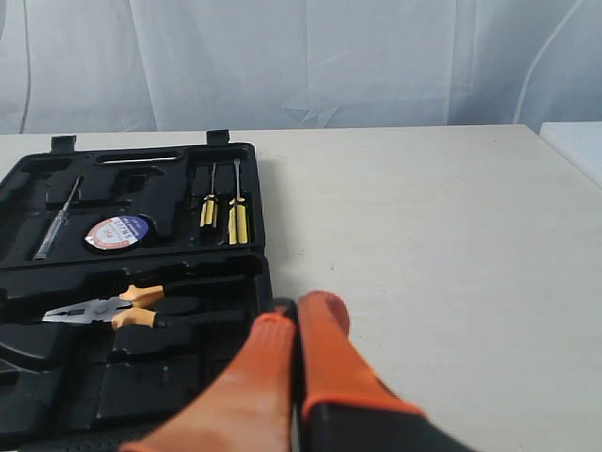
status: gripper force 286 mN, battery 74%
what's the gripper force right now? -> the gripper force is 286 mN.
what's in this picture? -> an open black tool case with a few hand tools and a round roll in it sits on a pale table, with orange gripper fingers in front and a light grey sheet behind.
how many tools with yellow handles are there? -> two
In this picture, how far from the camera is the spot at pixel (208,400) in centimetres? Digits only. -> 7.1
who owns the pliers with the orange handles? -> can't tell from a photo
